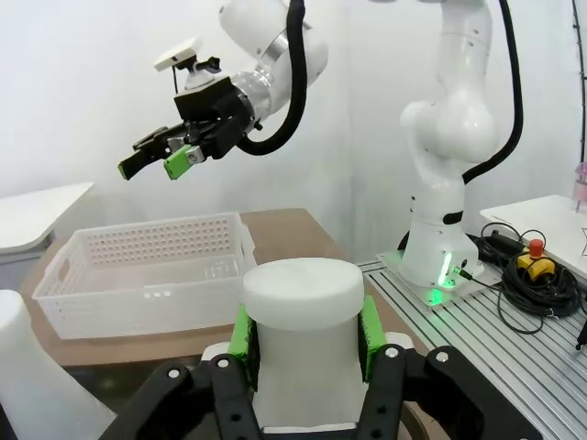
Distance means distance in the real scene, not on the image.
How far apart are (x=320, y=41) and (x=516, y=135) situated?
452 millimetres

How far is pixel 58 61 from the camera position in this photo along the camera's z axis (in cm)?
97.6

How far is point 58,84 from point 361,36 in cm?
129.0

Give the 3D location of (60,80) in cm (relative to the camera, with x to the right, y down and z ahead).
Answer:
(-92.9, -57.5, 100.6)

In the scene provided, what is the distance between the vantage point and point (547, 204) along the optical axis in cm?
100.7

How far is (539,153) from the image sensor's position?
149.5cm

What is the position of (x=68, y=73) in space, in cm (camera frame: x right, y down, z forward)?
(-89.3, -59.8, 101.2)

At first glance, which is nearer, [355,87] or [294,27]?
[294,27]

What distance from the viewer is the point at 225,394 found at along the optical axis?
9.2 centimetres

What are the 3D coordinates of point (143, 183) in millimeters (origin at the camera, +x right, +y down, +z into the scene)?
(-618, -167, 1276)

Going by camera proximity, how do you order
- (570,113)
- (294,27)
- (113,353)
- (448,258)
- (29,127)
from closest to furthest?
(113,353) → (294,27) → (448,258) → (29,127) → (570,113)

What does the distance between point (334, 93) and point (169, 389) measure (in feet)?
4.781

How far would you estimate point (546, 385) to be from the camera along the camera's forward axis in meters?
0.392

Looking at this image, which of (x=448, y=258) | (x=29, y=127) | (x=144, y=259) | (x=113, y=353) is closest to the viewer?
(x=113, y=353)

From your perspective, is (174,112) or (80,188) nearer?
(80,188)

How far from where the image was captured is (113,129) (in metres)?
1.158

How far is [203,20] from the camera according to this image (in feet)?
3.659

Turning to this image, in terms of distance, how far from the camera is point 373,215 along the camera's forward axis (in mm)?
1597

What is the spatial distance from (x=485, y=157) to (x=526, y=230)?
1.486ft

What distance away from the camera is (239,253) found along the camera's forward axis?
50.7 centimetres

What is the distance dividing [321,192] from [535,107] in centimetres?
128.1

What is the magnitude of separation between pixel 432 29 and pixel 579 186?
2.840 ft

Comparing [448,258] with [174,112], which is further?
[174,112]
